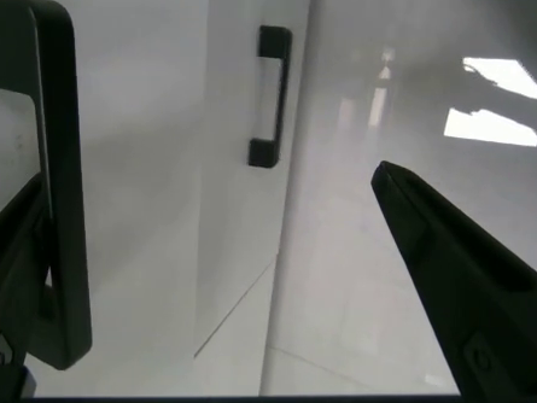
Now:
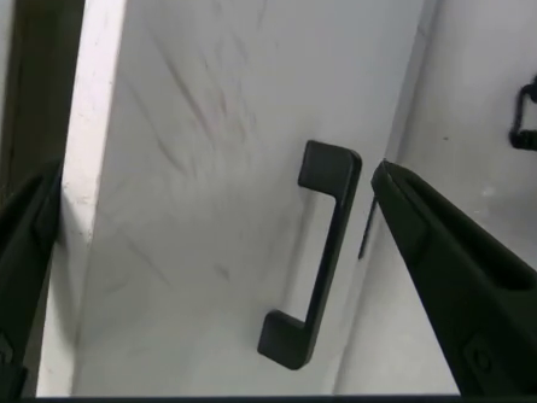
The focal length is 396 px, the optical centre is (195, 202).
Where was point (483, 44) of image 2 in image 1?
out of view
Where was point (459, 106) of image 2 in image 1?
out of view
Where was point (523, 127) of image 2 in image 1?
out of view
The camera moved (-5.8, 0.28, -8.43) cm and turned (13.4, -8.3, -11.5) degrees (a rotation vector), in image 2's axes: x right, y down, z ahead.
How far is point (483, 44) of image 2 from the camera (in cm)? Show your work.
In image 1: out of view, so can't triangulate
Depth by eye ≈ 44.0 cm
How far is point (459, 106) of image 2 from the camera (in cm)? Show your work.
In image 1: out of view, so can't triangulate
Depth by eye ≈ 45.4 cm
